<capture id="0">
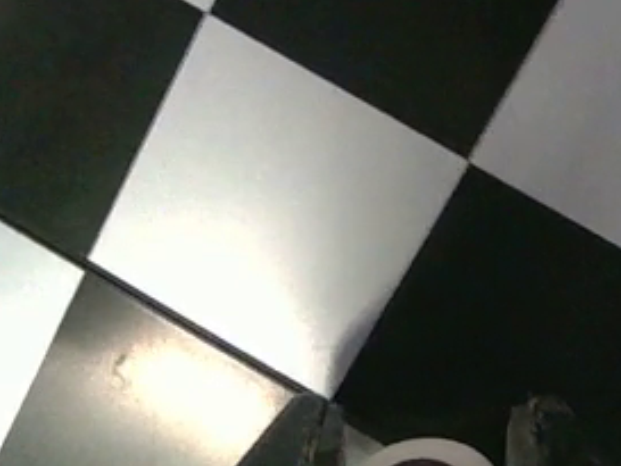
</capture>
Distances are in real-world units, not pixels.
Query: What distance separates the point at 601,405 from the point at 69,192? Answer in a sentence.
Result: The distance separating the point at 601,405 and the point at 69,192 is roughly 2.5 inches.
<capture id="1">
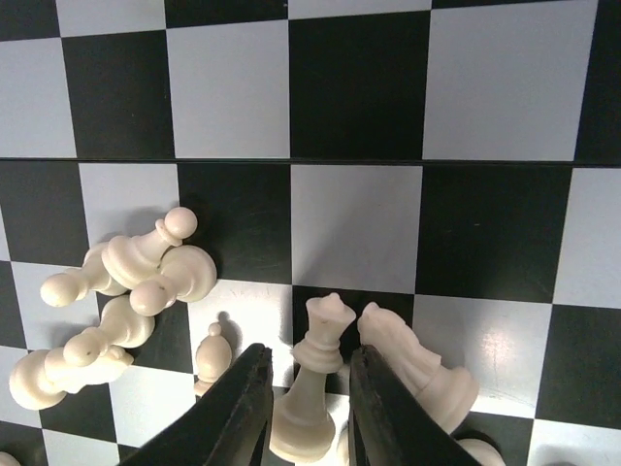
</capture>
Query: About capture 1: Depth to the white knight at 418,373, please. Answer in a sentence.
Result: The camera depth at the white knight at 418,373 is 3.4 inches.
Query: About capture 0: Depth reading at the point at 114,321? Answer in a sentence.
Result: In camera coordinates, the point at 114,321 has a depth of 4.2 inches.
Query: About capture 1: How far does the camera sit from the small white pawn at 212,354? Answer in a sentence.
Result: The camera depth at the small white pawn at 212,354 is 4.0 inches.
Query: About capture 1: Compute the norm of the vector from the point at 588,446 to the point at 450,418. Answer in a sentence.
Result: Taking depth into account, the point at 588,446 and the point at 450,418 are 1.7 inches apart.
